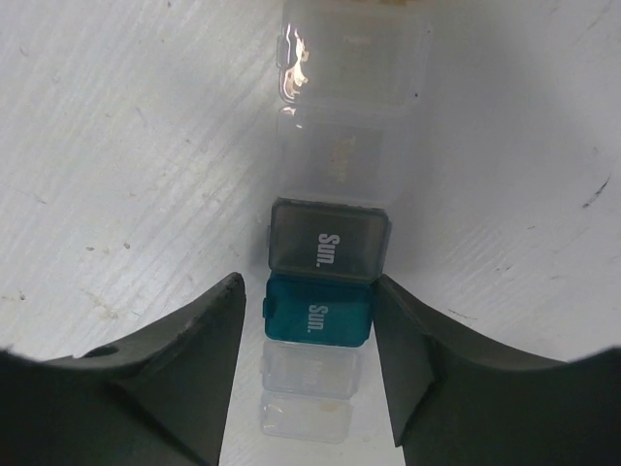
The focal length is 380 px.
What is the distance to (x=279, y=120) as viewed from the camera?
0.433 ft

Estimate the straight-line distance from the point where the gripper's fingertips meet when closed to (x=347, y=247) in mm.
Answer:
31

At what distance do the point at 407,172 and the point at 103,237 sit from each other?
12.6cm

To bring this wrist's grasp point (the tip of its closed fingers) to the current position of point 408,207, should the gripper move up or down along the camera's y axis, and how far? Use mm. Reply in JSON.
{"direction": "up", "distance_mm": 28}

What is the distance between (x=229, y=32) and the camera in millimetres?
121

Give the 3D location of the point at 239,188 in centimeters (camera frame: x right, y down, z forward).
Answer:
(-2.8, -1.8, 14.4)

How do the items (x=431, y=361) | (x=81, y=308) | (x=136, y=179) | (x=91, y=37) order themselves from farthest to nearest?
(x=81, y=308)
(x=136, y=179)
(x=91, y=37)
(x=431, y=361)

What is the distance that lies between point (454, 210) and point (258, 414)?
0.467ft

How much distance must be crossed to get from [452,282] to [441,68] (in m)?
0.083

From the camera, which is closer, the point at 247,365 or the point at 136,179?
the point at 136,179

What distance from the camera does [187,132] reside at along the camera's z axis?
0.445 ft

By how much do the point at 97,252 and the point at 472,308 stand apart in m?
0.162

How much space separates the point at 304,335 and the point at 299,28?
4.11 inches

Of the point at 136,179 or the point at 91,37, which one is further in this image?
the point at 136,179

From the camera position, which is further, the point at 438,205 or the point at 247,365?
the point at 247,365

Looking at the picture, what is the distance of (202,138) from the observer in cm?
13.6

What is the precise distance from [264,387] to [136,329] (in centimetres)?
6.8

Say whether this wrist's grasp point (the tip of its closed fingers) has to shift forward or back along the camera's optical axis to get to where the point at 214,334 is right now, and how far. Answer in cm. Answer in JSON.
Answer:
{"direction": "back", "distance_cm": 4.4}

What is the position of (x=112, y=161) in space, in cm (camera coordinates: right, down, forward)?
(-7.6, -2.8, 14.2)

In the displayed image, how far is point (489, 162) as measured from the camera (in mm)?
134

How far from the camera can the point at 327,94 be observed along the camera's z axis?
12.7 cm

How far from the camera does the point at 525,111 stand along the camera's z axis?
12.6 centimetres

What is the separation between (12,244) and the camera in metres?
0.161

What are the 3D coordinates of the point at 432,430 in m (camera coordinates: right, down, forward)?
(0.025, 0.040, 0.077)

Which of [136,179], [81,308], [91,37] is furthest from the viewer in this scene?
[81,308]

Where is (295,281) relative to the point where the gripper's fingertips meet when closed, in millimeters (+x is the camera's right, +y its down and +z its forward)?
(-4, -2, -17)

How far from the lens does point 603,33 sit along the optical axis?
0.377ft
